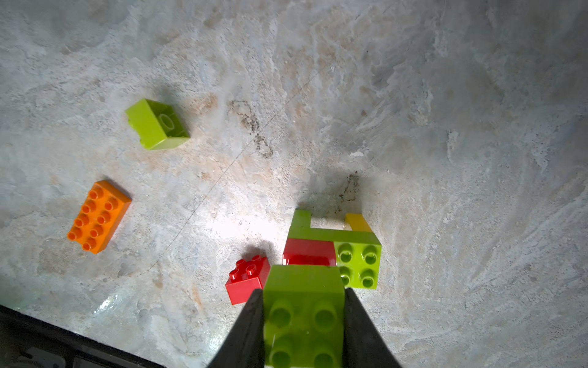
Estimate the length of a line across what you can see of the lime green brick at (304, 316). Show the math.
Real size ≈ 3.0 cm
Endpoints: (264, 316), (343, 316)
Size in the image = 343 - 264 = 79 px
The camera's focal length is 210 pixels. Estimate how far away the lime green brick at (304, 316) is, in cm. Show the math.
Distance from the camera = focal length · real size / size in the image = 210 · 3.0 / 79 = 8.0 cm
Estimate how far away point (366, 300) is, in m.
0.21
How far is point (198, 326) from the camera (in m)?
0.23
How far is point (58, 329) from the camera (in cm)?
23.8
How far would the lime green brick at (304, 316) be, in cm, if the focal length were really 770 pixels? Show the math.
Distance from the camera = focal length · real size / size in the image = 770 · 3.0 / 79 = 29.2 cm
